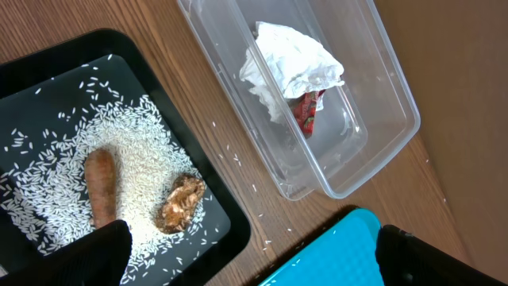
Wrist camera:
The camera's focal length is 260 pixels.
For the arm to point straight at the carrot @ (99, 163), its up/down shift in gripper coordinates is 5.3 cm down.
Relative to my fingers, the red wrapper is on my right.
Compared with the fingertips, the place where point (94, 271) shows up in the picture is lower.
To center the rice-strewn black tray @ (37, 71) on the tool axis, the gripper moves 20.2 cm to the left and 2.7 cm up.
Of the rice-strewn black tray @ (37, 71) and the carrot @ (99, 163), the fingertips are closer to the carrot.
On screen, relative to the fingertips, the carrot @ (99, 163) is higher.
